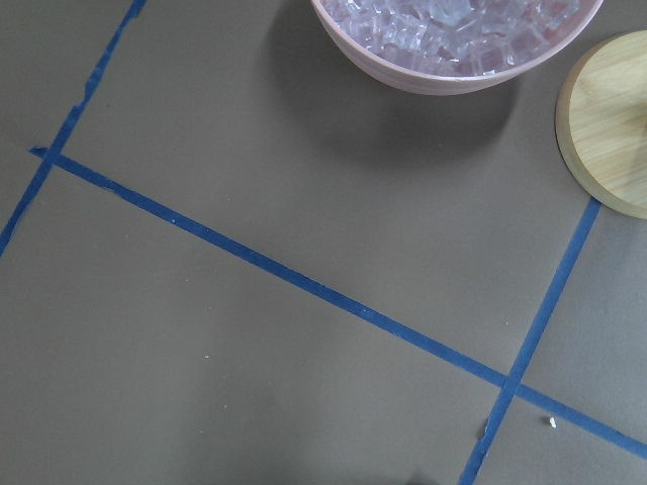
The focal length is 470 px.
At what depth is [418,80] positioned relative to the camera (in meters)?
0.289

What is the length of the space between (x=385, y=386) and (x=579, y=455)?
0.497 ft

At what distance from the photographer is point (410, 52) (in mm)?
321

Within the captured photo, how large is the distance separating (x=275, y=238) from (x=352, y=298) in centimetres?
7.5

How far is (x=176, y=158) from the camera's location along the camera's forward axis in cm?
36.9

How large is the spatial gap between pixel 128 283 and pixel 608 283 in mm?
367

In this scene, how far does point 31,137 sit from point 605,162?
447 millimetres

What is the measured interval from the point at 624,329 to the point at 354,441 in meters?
0.221

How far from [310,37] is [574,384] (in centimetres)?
33.8

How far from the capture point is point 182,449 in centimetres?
34.9

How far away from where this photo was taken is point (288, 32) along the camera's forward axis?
14.88 inches

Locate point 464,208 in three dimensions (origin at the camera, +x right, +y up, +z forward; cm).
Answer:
(10.8, 2.5, 36.3)

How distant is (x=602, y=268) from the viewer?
35.8cm

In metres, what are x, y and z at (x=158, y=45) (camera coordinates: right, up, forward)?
(-0.135, 0.158, 0.378)

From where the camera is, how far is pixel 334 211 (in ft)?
1.194

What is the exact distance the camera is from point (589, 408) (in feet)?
1.142

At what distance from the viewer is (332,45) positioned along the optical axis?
37.6 centimetres

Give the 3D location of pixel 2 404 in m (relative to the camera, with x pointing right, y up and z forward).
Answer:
(-0.245, -0.124, 0.353)
